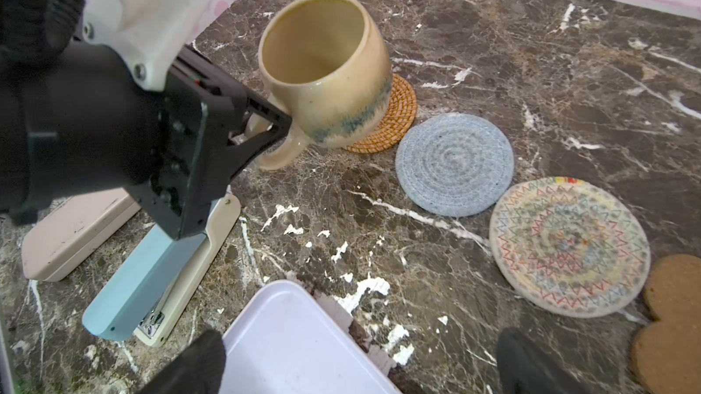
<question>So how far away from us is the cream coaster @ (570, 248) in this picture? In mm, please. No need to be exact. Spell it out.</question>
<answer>Two hundred twenty-nine millimetres.</answer>
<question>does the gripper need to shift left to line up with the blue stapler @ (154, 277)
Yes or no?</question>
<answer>Yes.</answer>
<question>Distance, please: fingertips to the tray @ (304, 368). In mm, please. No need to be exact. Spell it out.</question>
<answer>One hundred eighty-five millimetres.</answer>
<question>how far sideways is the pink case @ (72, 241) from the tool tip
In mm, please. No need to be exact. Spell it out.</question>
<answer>Left by three hundred twenty-five millimetres.</answer>
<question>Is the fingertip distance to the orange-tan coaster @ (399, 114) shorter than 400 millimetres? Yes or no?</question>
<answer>Yes.</answer>
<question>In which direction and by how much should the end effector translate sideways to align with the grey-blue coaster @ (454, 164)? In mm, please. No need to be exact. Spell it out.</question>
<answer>Right by ninety-five millimetres.</answer>
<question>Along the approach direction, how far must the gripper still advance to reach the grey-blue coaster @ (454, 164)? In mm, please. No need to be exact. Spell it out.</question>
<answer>One hundred ninety-four millimetres.</answer>
